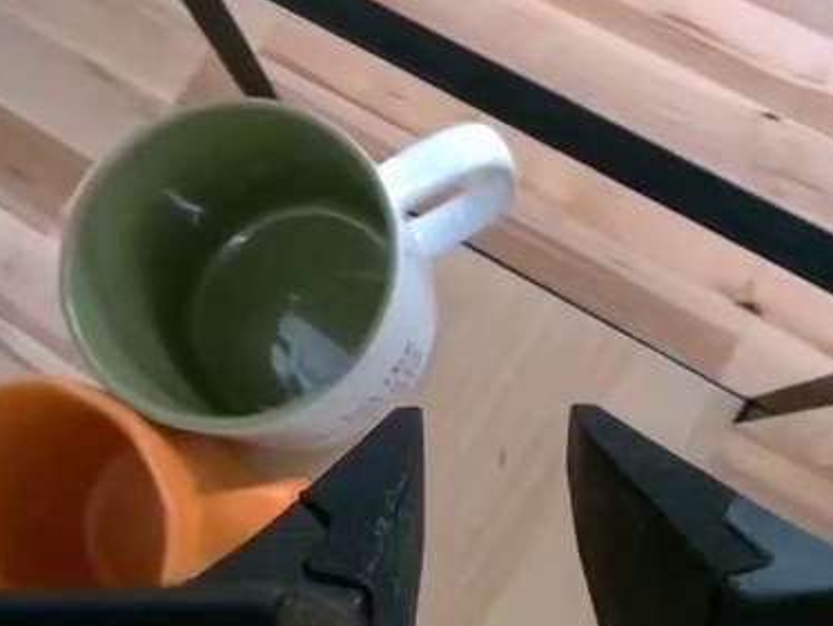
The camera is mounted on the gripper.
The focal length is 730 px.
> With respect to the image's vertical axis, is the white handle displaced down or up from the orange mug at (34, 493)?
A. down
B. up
B.
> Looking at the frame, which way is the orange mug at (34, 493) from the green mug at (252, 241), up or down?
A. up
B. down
B.
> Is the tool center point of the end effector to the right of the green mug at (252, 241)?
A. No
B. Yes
B.
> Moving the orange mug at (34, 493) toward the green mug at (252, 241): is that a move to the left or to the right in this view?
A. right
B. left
A.
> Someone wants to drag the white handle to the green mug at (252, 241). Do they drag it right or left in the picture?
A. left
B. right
A.
